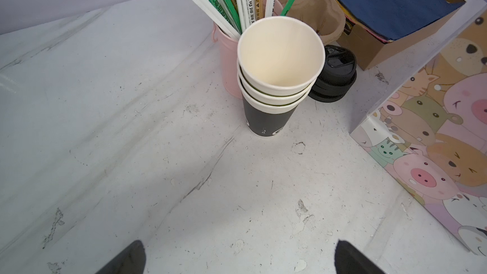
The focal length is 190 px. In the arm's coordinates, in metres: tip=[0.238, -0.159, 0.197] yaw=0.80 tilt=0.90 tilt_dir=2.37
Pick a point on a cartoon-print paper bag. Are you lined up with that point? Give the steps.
Cartoon-print paper bag: at (444, 142)
Where the gripper would land if lowered vertically: (243, 242)
Gap right in the picture ≈ 0.218 m
Gap up in the picture ≈ 0.093 m
Picture right, in the arm's axes = (cos(yaw), sin(yaw)) = (cos(0.80), sin(0.80)) = (0.697, 0.717)
Picture up, in the arm's axes = (-sin(yaw), cos(yaw)) = (-0.717, 0.697)
Move = gap right × picture right + gap up × picture up = 0.218 × (0.697, 0.717) + 0.093 × (-0.717, 0.697) = (0.085, 0.221) m
Goal = tip + move = (0.238, -0.159) + (0.085, 0.221) = (0.323, 0.062) m
Length of the move = √(0.085² + 0.221²) = 0.237 m
Lined up (within 0.02 m)? 0.237 ≥ 0.02, so no
